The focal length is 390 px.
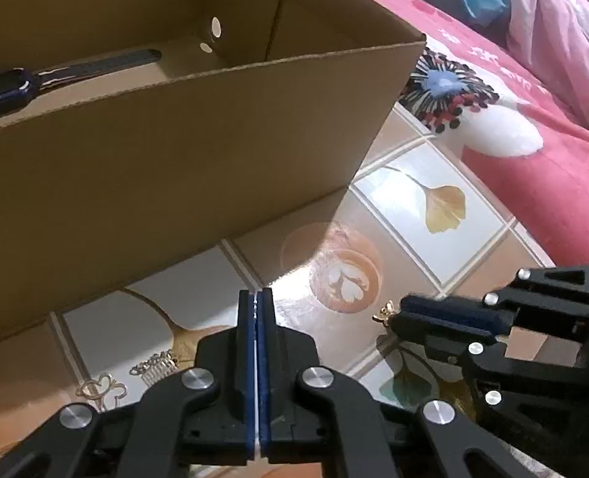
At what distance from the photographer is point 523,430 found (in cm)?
11.5

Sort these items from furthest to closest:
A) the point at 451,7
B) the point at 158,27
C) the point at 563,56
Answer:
the point at 451,7 → the point at 563,56 → the point at 158,27

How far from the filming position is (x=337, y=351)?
0.19m

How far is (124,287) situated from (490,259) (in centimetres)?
23.7

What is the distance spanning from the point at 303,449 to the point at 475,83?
0.40 metres

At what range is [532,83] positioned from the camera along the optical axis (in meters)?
0.46

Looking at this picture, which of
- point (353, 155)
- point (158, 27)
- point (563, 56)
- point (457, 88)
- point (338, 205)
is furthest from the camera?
point (563, 56)

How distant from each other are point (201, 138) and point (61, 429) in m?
0.10

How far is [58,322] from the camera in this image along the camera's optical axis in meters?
0.15

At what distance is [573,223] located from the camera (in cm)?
29.2

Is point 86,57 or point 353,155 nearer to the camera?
point 353,155

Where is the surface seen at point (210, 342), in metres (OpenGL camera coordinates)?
(-0.022, -0.028, -0.098)

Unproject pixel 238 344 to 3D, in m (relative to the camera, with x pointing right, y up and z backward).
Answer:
(-0.014, -0.027, -0.094)

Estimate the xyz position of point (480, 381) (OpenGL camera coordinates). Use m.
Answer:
(0.080, -0.061, -0.143)

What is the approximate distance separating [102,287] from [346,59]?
0.481 feet

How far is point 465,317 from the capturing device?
165 millimetres

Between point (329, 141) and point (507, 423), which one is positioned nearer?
point (507, 423)

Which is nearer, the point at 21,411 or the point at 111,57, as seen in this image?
the point at 21,411

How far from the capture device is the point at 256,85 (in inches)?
4.63

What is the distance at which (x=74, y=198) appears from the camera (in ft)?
0.35

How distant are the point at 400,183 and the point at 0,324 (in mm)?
259

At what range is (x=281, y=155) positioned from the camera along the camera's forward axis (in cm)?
16.7

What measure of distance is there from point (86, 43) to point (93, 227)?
21.9 centimetres
